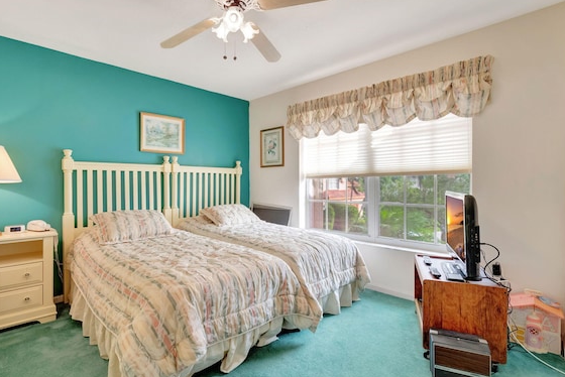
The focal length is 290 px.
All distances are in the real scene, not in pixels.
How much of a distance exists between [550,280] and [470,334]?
0.83 meters

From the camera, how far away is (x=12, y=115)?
2.46m

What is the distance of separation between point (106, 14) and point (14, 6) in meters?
0.62

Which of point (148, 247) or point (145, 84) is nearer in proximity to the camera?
point (148, 247)

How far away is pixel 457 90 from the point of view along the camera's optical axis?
2.53 meters

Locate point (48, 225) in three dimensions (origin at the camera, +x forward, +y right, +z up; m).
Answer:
(2.55, -2.16, -0.34)

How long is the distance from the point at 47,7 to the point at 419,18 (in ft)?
9.23

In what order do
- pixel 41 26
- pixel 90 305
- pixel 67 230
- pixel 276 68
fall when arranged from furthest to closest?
pixel 276 68, pixel 67 230, pixel 41 26, pixel 90 305

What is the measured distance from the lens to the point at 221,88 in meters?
3.90

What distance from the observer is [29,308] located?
2248 millimetres

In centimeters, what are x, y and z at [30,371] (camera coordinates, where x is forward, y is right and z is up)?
(171, -155, -113)

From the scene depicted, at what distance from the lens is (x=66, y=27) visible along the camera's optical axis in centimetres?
228

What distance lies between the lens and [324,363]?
75.1 inches

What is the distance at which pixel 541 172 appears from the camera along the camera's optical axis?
2.23 meters

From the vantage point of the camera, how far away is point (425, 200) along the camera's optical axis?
2.93m

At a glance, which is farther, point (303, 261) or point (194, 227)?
point (194, 227)

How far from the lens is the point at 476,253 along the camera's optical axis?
1901 mm

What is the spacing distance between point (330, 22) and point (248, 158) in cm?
252

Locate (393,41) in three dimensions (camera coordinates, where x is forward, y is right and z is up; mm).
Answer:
(2687, 1020, 1353)

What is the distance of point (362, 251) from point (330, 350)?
1377 millimetres

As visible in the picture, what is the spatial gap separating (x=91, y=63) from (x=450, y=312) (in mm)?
3898

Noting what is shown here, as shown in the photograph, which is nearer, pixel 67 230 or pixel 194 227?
pixel 67 230

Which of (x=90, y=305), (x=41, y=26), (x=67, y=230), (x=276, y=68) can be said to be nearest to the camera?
(x=90, y=305)
